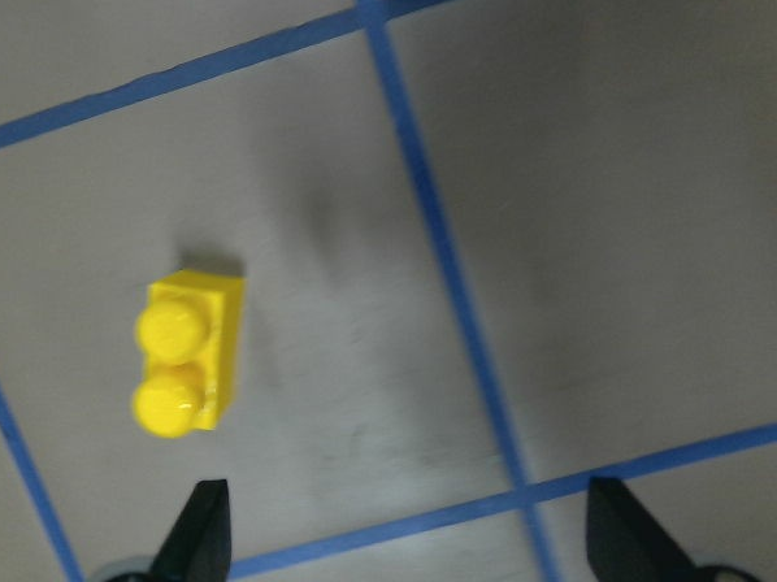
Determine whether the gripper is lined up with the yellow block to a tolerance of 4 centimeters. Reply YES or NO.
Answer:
NO
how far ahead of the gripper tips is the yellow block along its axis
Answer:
about 8.1 centimeters
